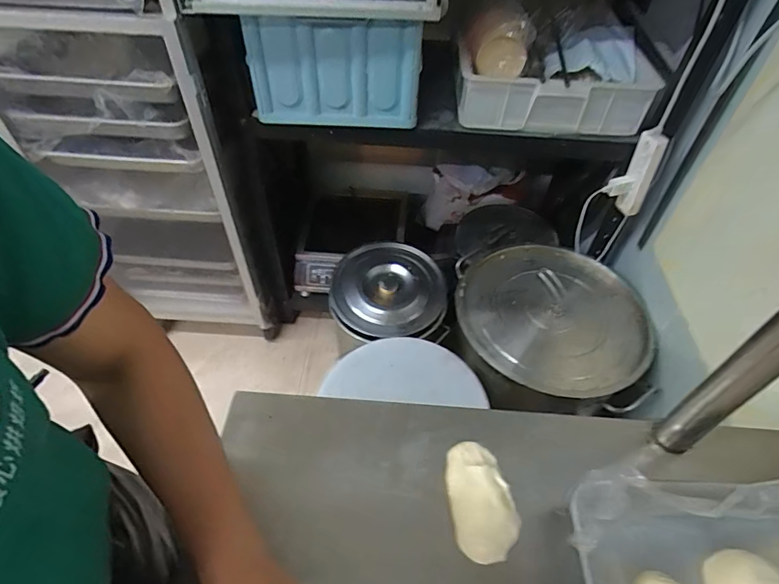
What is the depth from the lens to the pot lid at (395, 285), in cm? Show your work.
Edges: (328, 292), (448, 292)
True size across the view ≈ 33.2 cm
Apparent size = 448 − 328 = 120 px
Focal length ≈ 460 px
Distance = focal length × true size ÷ apparent size = 460 × 33.2 ÷ 120 = 127.3 cm
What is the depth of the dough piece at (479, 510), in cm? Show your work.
Edges: (468, 441), (491, 564)
True size across the view ≈ 13.0 cm
Apparent size = √((491 − 468)² + (564 − 441)²) = 125 px
Distance = focal length × true size ÷ apparent size = 460 × 13.0 ÷ 125 = 47.8 cm
